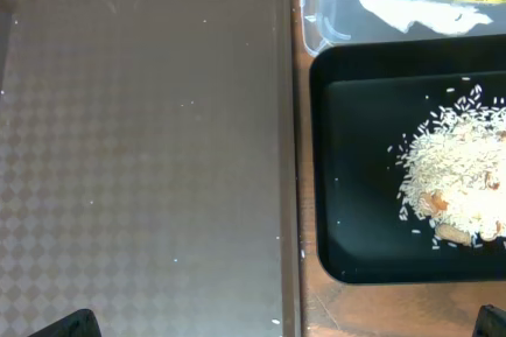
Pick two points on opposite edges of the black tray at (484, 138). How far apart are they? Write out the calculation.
Real size ~ 19.3 cm
Edges: (482, 37), (489, 278)
Apparent size = sqrt((489 - 482)**2 + (278 - 37)**2) = 241 px
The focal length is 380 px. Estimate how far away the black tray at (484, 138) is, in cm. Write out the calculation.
Depth = focal length * real size / apparent size = 380 * 19.3 / 241 = 30.4 cm
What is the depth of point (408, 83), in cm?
32.9
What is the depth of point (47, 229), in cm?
33.4
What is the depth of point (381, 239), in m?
0.30
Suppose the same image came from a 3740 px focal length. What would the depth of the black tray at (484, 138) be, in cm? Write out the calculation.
Depth = focal length * real size / apparent size = 3740 * 19.3 / 241 = 299.5 cm
